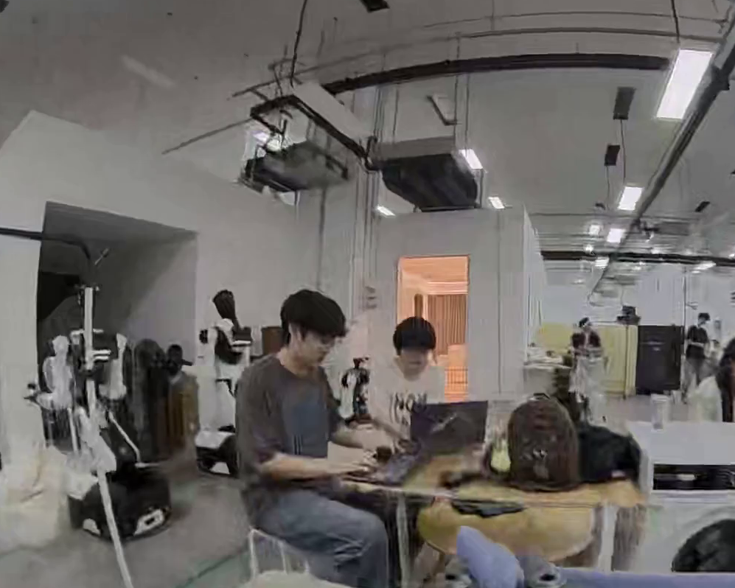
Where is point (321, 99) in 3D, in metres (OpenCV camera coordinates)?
(-0.518, -1.833, 3.818)

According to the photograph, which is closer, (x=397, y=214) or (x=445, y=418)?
(x=445, y=418)

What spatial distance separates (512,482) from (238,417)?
950 mm

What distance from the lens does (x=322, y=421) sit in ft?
5.336

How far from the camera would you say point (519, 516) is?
150.0 cm

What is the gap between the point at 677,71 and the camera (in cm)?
247.1

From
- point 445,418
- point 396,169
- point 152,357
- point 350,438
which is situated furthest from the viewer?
point 396,169

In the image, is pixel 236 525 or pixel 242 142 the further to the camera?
pixel 242 142

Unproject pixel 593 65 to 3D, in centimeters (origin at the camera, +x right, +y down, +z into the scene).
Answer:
(180.5, -213.5, 305.3)

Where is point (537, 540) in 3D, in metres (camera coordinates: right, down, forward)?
(0.597, 0.920, 1.282)

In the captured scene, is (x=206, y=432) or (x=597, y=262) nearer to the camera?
(x=206, y=432)

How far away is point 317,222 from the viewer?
6.360 metres

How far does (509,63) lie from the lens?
332.6 cm

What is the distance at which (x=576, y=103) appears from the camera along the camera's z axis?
233.82 inches

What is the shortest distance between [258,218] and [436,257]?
2621mm

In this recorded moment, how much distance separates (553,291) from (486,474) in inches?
263.68

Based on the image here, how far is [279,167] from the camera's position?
553.5 centimetres

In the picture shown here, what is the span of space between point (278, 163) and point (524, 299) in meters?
3.990

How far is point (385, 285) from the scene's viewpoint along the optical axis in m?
6.464

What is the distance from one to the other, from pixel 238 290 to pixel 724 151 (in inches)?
335.76

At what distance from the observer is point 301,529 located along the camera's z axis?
1294 mm

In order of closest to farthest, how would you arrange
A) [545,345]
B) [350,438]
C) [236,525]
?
1. [350,438]
2. [236,525]
3. [545,345]

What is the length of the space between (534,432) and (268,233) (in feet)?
16.814
